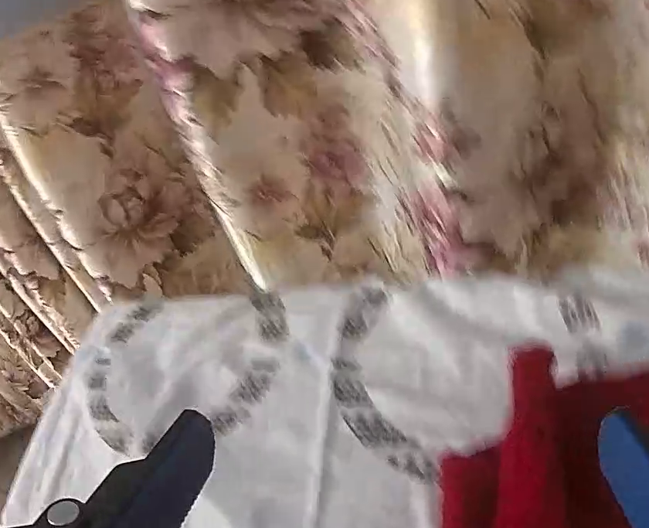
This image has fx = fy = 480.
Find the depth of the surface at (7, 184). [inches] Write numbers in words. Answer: twenty inches
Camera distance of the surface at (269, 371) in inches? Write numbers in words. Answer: twelve inches
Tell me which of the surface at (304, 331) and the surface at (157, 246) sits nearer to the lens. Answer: the surface at (304, 331)
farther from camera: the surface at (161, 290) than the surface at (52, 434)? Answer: yes
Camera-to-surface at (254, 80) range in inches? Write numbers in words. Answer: sixteen inches
